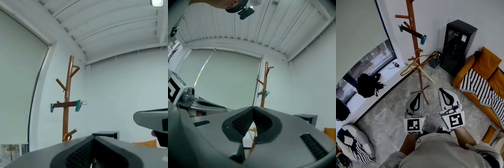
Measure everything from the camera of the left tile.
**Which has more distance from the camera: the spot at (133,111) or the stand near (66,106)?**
the spot at (133,111)

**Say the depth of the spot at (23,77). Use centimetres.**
92.1 centimetres

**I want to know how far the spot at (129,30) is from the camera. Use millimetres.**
1378 millimetres

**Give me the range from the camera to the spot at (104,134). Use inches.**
36.4 inches

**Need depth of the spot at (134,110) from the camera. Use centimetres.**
116.5 centimetres

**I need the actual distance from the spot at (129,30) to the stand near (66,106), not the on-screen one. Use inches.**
75.9 inches

